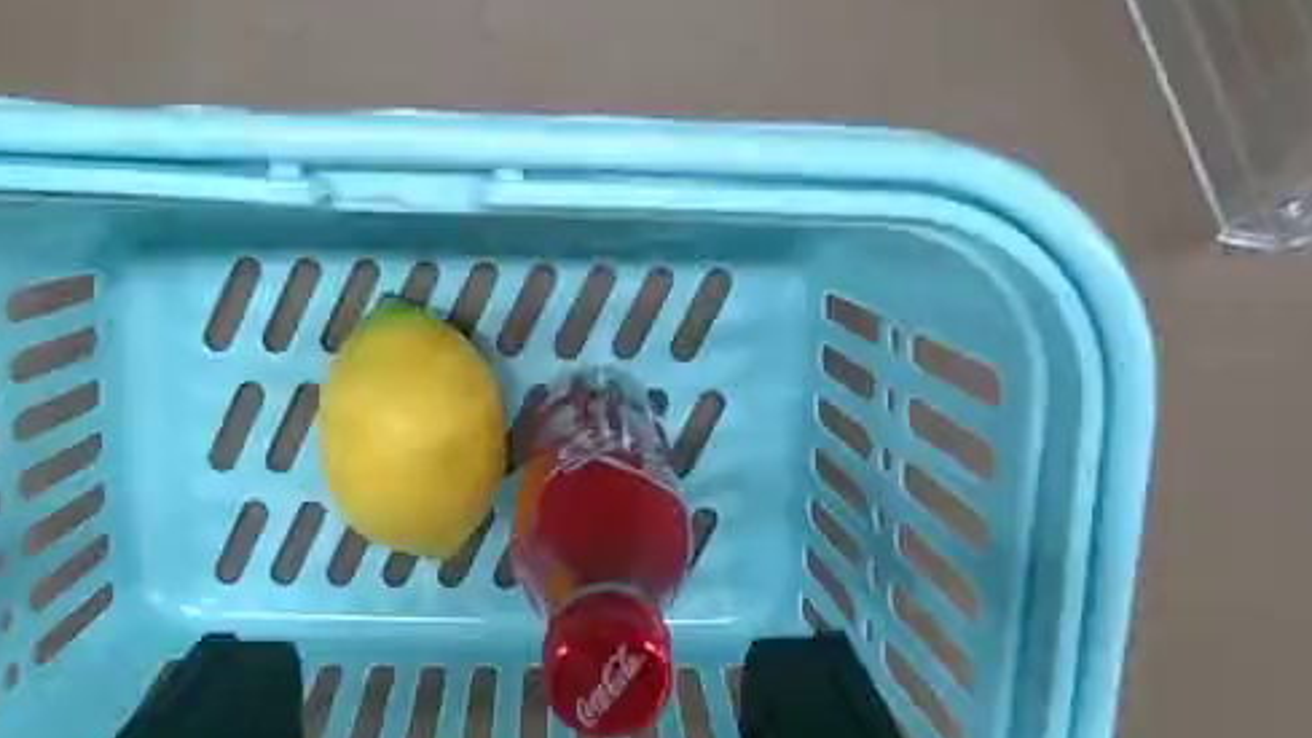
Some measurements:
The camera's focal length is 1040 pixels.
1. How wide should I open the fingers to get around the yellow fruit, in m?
0.068
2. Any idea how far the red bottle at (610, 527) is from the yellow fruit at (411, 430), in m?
0.099
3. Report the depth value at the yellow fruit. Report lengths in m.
0.338
